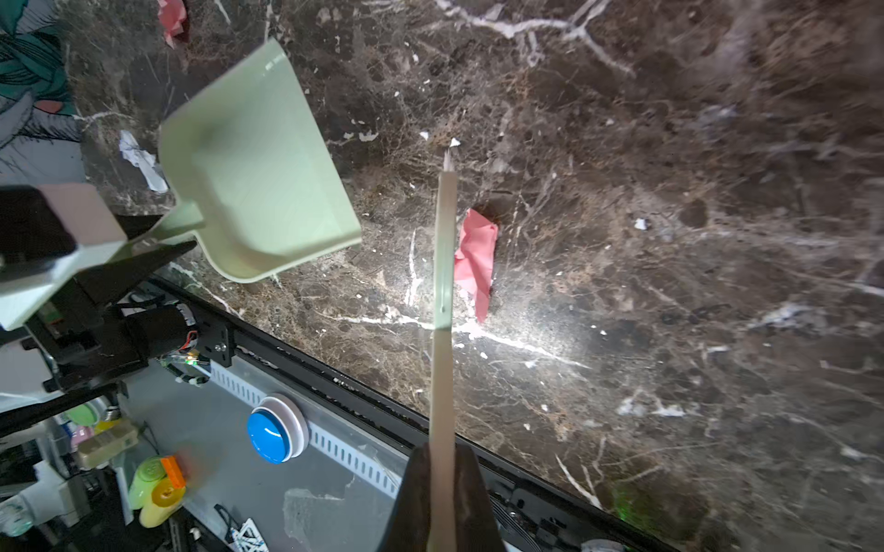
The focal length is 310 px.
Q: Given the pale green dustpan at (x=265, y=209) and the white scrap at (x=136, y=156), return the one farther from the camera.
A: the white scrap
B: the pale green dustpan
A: A: the white scrap
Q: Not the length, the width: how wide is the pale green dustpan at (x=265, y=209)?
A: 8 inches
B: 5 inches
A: B: 5 inches
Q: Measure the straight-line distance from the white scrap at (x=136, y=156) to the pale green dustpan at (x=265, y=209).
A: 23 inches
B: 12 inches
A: B: 12 inches
